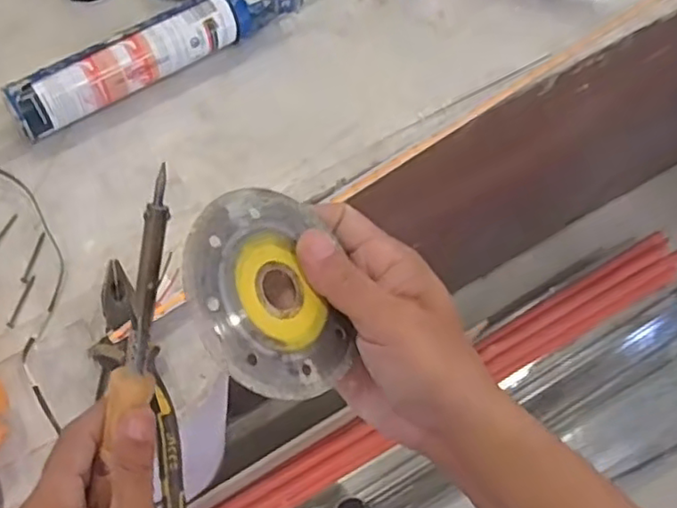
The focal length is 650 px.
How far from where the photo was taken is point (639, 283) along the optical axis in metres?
1.447

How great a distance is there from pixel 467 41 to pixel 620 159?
73.6cm

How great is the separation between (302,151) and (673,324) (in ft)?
3.834

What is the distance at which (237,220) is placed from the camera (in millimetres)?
295

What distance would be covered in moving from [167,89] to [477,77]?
0.297m

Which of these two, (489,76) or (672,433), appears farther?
(672,433)

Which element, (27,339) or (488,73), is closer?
(27,339)

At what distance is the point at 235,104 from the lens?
0.616 m

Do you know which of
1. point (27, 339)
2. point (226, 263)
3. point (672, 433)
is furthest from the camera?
point (672, 433)

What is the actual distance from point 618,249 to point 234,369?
1290 mm

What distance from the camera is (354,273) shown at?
12.11 inches

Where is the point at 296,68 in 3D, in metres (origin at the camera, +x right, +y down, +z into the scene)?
(-0.046, -0.180, 0.645)

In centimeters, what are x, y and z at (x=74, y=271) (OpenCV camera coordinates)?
(-22.1, 1.4, 51.3)

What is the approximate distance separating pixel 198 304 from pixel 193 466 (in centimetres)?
86.8

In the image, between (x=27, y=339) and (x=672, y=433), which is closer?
(x=27, y=339)

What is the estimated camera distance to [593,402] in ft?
4.894

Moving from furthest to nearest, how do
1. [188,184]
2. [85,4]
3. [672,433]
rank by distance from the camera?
[672,433] → [85,4] → [188,184]

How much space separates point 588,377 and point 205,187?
116.2 cm

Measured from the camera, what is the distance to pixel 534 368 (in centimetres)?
145.1

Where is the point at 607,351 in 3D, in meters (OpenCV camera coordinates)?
(0.552, 0.211, 1.488)

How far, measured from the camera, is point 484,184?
91.2 centimetres

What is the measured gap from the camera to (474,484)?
1.076ft

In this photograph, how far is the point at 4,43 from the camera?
59.6 cm
